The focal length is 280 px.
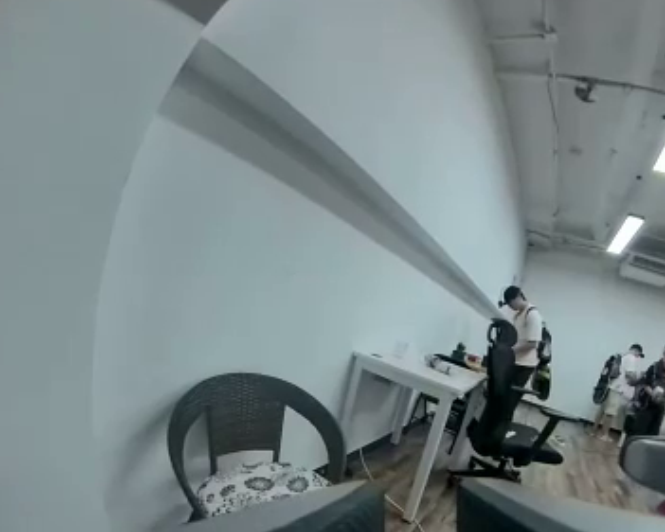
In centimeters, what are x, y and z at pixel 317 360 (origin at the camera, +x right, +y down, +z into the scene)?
(-8.1, 42.7, 128.5)

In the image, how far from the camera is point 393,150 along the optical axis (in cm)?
121.8

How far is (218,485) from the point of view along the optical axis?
2.247 ft

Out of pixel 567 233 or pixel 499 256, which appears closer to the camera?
pixel 499 256

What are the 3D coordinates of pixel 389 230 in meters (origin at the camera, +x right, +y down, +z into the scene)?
(0.305, -0.204, 1.586)

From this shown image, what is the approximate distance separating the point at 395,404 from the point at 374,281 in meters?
0.998

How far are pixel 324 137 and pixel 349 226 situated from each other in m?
0.464

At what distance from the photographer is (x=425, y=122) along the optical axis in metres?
1.364

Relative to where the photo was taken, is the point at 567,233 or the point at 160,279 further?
the point at 567,233

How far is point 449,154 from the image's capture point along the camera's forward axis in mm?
1619

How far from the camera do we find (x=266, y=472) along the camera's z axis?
826 mm

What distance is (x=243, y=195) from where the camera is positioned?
969mm

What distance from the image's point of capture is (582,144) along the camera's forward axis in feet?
7.593

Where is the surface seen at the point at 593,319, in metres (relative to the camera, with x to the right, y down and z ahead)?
(4.244, 0.671, 3.386)

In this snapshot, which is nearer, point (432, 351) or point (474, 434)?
point (474, 434)

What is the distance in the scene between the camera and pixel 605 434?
2.333m

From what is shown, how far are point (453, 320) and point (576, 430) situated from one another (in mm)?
2741

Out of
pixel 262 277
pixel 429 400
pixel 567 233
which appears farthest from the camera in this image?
pixel 567 233

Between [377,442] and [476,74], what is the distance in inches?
106.52

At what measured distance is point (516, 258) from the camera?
3.752 m

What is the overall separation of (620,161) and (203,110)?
12.255 ft

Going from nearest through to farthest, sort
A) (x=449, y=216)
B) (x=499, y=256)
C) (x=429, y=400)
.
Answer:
(x=449, y=216), (x=429, y=400), (x=499, y=256)

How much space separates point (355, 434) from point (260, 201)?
1.377 m
